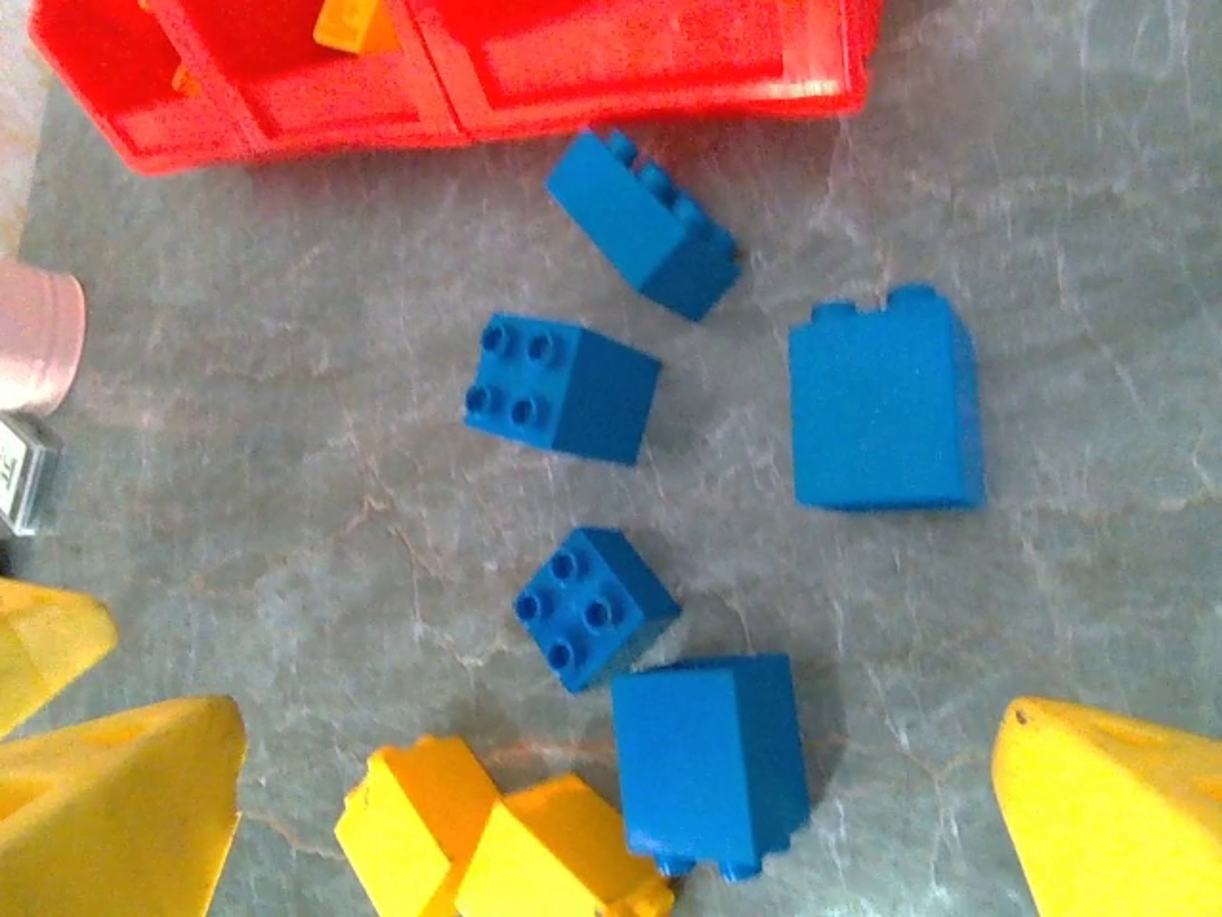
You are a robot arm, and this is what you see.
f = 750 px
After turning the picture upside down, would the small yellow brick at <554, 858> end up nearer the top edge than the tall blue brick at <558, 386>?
yes

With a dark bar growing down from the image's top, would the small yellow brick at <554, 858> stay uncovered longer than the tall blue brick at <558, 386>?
yes

